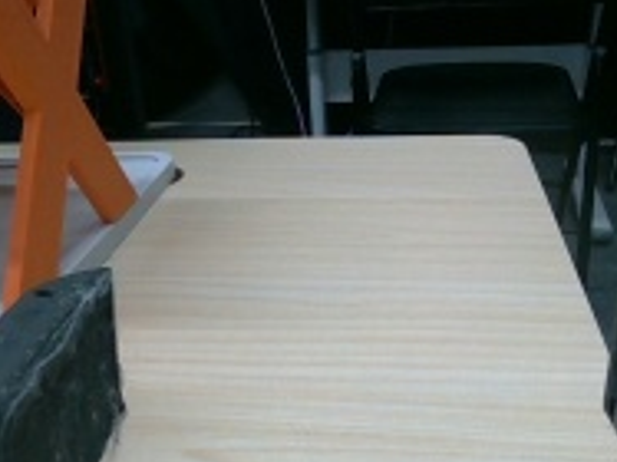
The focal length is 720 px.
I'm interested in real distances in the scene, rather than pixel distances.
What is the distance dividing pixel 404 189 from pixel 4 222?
22.9 centimetres

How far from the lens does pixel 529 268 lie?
0.33 meters

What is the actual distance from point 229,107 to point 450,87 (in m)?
1.17

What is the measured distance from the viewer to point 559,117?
1293mm

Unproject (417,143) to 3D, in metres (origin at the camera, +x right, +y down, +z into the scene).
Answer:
(0.077, -0.061, 0.511)

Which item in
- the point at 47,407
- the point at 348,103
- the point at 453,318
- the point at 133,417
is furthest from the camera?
the point at 348,103

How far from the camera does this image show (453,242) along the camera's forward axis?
0.36m

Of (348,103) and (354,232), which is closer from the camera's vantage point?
(354,232)

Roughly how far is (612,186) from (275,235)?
1.85 m

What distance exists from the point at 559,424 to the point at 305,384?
0.09 meters

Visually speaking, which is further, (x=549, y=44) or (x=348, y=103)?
(x=348, y=103)

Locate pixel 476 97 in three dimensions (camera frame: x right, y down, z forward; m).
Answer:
(0.327, -0.258, 1.410)

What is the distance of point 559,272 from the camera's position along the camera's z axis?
328 mm

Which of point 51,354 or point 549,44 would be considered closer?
point 51,354

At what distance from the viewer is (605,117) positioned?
4.485 feet

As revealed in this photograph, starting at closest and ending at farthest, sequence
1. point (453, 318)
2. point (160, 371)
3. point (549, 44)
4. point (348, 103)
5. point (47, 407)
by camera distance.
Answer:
point (47, 407), point (160, 371), point (453, 318), point (549, 44), point (348, 103)

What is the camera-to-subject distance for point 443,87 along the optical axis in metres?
1.48

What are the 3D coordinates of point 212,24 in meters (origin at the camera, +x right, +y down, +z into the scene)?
(-0.296, -0.636, 2.244)

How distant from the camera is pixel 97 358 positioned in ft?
0.30

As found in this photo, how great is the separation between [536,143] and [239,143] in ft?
2.87

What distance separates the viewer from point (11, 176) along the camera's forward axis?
18.30 inches

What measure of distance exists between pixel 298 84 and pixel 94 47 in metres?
0.63

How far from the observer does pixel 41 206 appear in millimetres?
301
